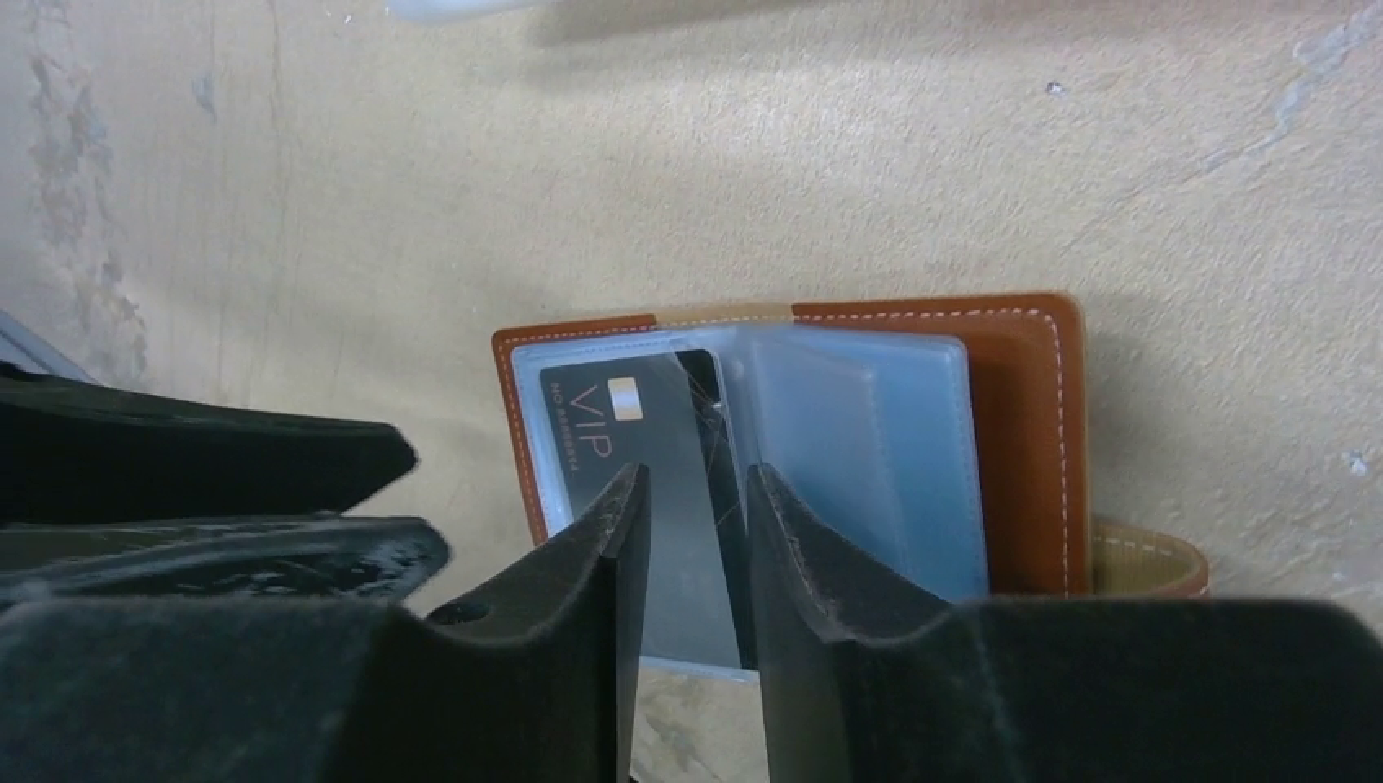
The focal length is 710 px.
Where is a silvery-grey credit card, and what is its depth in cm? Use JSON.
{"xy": [631, 406], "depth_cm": 17.7}
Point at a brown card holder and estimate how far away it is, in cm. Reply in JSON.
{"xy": [1064, 553], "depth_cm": 11.9}
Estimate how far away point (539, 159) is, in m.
0.189
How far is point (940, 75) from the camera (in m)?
0.132
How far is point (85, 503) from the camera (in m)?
0.152
